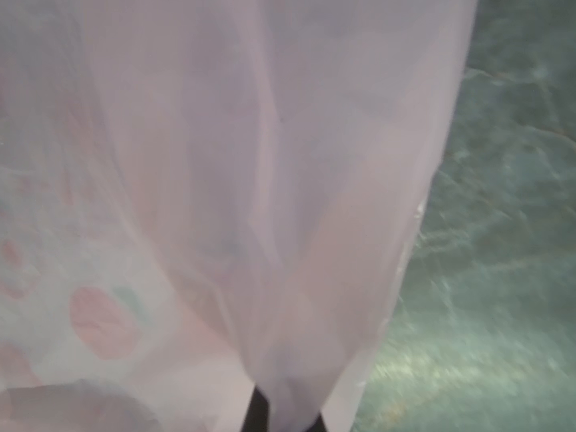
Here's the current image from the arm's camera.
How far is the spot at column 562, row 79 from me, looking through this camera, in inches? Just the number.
4.3

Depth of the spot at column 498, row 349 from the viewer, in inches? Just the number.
5.2

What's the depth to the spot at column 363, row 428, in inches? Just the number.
6.1

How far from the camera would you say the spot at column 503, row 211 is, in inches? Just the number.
4.8

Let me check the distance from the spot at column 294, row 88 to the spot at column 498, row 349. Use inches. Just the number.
5.8

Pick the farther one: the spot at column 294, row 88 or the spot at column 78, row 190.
spot at column 78, row 190

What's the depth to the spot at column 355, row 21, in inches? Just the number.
4.6

